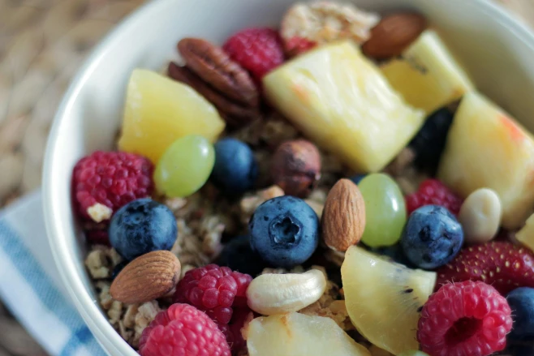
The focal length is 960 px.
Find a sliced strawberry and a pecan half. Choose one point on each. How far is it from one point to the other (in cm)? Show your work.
Sliced strawberry: pixel (501, 268), depth ≈ 25.3 cm
Pecan half: pixel (217, 80), depth ≈ 27.2 cm
Offset across the image ≈ 9.3 cm
Depth offset = 27.2 - 25.3 = 1.9 cm
Distance = sqrt(offset across the image^2 + depth offset^2) = sqrt(9.3^2 + 1.9^2) = 9.5 cm
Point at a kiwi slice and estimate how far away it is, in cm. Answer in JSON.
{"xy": [385, 298], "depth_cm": 24.3}
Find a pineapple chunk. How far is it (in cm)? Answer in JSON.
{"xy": [343, 105], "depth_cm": 27.6}
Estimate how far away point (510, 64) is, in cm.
29.3
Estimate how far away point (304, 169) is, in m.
0.265
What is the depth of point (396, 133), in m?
0.279
